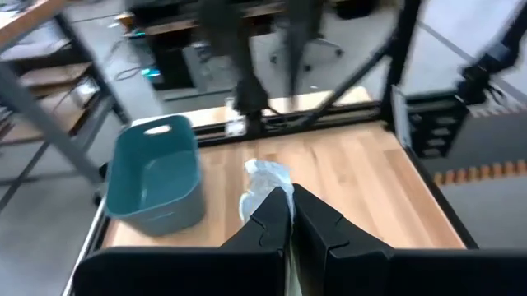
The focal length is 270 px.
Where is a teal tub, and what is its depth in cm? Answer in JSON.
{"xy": [156, 178], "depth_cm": 70.1}
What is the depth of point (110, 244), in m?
0.582
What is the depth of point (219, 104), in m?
2.344
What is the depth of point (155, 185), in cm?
68.4
